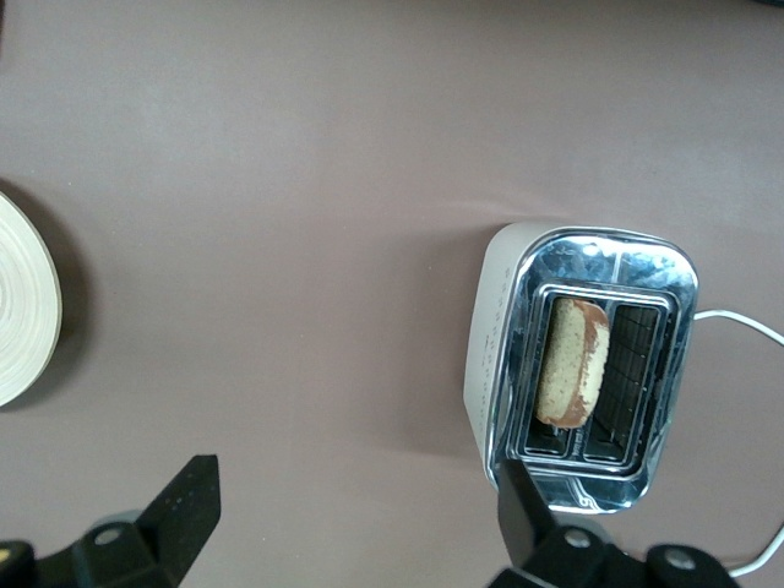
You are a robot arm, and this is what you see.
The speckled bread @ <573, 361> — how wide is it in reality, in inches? 2 in
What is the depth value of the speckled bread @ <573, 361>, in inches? 15 in
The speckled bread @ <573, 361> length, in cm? 10 cm
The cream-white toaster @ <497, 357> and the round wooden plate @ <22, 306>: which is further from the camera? The round wooden plate
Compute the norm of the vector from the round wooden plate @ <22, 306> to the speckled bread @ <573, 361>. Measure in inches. 23 in
